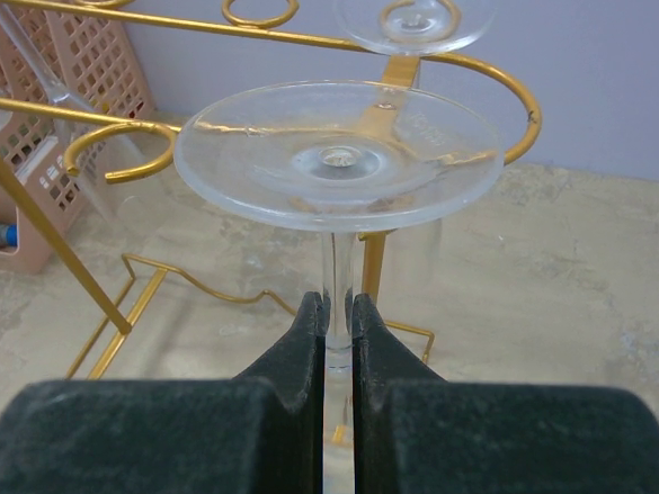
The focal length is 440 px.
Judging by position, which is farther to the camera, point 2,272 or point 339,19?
point 2,272

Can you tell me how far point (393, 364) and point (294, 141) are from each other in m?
0.077

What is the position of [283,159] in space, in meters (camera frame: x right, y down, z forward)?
(-0.013, -0.025, 0.128)

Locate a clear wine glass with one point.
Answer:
(337,153)

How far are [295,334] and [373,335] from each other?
0.018m

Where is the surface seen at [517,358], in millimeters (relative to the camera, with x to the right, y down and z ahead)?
(192, 114, 442)

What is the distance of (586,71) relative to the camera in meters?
0.502

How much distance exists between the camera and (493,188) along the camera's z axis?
1.911 ft

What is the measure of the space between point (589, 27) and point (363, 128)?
469 millimetres

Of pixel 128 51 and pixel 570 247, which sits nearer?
pixel 570 247

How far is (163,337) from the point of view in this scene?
47.0 cm

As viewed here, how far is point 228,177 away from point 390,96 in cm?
6.8

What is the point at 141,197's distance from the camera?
592 mm

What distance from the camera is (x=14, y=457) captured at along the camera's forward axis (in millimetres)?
32

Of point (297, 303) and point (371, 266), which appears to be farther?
point (297, 303)

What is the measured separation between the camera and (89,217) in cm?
57.2

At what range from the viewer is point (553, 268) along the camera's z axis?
0.505 meters

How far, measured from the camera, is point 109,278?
1.691ft
